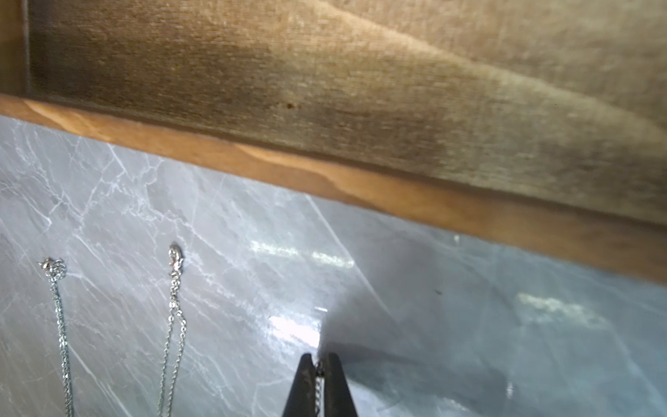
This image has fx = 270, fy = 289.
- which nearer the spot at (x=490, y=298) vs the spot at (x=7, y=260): the spot at (x=490, y=298)
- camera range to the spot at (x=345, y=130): 8.7 cm
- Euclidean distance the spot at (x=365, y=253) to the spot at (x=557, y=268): 5.2 cm
